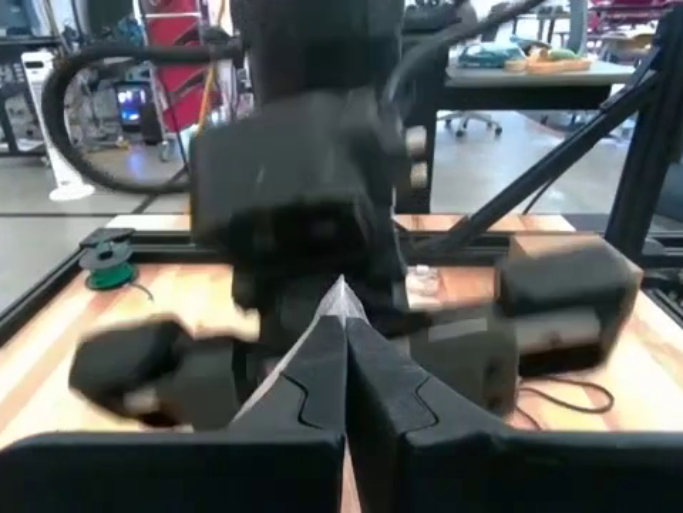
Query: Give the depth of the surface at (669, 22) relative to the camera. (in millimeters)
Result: about 525 millimeters
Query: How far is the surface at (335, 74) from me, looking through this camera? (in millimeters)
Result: about 170 millimeters
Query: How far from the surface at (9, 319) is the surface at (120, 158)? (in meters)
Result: about 3.734 meters
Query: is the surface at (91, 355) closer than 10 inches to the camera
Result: yes
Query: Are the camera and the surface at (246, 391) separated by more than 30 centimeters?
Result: no
